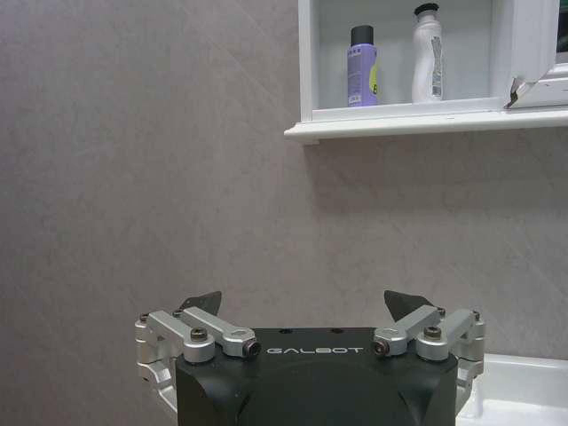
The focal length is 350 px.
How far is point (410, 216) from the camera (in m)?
0.592
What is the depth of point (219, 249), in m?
0.641
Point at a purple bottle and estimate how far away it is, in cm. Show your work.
Position in the image: (363, 66)
Opposite edges: (362, 25), (362, 106)
Size in pixels = 106 - 25 = 81 px
Actual size ≈ 10.1 cm
Depth = focal length · actual size / size in pixels = 350 · 10.1 / 81 = 43.6 cm
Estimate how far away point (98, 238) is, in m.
0.660
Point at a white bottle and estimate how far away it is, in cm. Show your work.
Position in the image: (427, 54)
Opposite edges: (416, 52), (441, 52)
Size in pixels = 441 - 416 = 25 px
Actual size ≈ 3.0 cm
Depth = focal length · actual size / size in pixels = 350 · 3.0 / 25 = 42.0 cm
